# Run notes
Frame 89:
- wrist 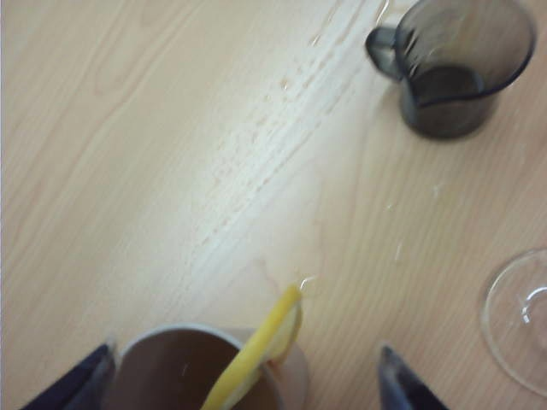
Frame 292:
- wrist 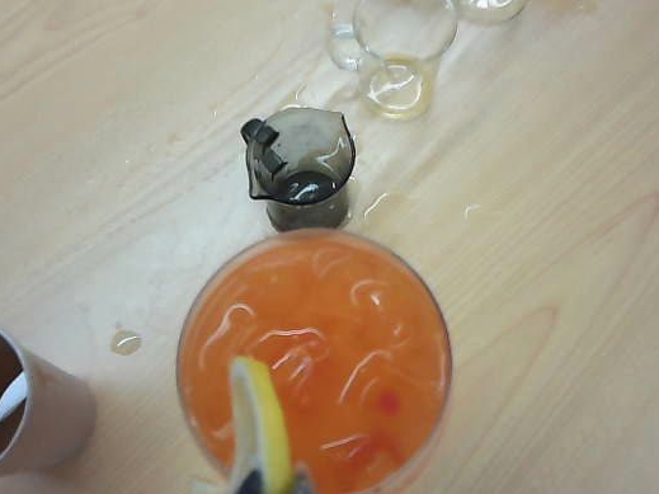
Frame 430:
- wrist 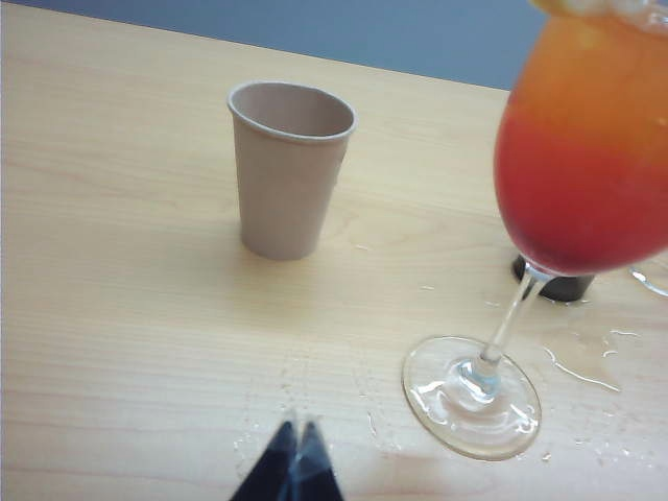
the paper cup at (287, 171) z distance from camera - 25.9cm
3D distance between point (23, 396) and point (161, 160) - 21.7cm
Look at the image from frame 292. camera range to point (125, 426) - 32.1cm
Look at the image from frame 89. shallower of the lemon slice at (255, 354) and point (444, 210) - the lemon slice at (255, 354)
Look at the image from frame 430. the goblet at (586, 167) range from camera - 14.1cm
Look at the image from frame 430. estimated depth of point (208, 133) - 42.7cm
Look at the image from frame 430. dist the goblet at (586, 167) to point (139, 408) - 20.2cm
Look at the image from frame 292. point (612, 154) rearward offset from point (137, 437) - 5.6cm
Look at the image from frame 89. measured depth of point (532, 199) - 21.0cm
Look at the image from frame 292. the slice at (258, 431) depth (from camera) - 10.7cm
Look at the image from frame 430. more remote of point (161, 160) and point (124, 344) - point (161, 160)
